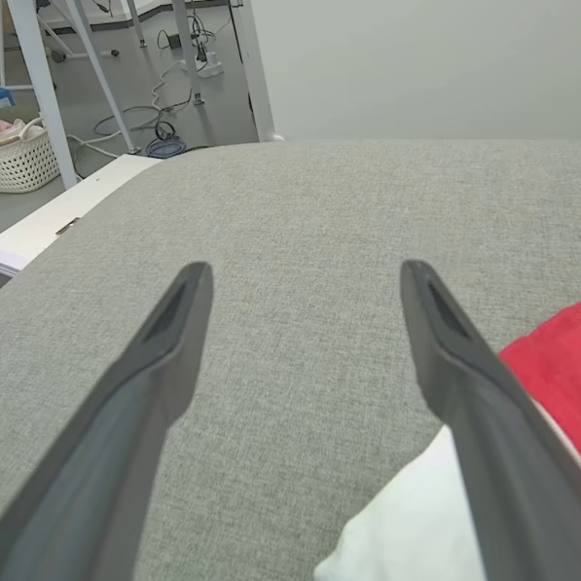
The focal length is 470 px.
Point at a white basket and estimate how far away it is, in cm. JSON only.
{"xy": [12, 166], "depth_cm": 120.4}
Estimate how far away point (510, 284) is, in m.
0.224
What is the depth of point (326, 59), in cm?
61.0
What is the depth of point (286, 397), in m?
0.200
